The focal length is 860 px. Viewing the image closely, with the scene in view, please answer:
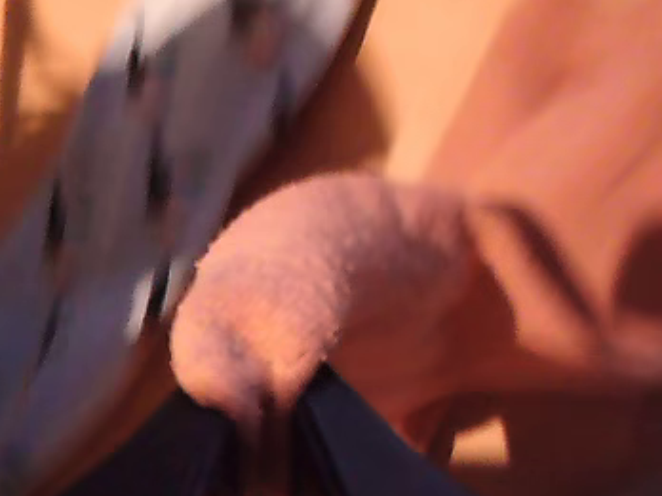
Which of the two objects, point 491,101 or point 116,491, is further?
point 491,101

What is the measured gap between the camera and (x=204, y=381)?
0.10 metres

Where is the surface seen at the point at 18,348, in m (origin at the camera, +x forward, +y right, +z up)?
(0.268, -0.099, -0.032)

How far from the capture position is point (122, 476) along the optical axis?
0.09 metres

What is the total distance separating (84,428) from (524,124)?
15.7cm

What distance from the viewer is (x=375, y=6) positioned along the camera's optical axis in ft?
0.92

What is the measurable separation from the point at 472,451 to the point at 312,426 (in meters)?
0.16

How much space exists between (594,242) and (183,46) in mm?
133

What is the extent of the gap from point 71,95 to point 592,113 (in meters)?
0.17

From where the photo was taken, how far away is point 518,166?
0.25m

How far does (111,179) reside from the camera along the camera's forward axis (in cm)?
26.5

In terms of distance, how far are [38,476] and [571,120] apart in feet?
0.60

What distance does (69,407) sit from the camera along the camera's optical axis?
0.25 meters

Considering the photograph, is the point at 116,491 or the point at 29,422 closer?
the point at 116,491

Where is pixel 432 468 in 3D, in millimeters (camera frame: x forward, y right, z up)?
(94, 10, -23)

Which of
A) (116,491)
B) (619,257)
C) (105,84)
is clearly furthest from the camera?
(105,84)

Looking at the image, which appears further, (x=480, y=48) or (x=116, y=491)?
(x=480, y=48)

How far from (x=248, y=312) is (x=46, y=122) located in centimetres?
21.1

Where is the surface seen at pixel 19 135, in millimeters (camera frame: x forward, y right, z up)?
(290, -108, 39)

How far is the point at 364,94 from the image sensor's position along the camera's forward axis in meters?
0.28

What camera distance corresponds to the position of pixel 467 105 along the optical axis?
0.879 feet

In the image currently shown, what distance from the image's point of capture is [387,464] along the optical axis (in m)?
0.09

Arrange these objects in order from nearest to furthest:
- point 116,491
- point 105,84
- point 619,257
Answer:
point 116,491 < point 619,257 < point 105,84
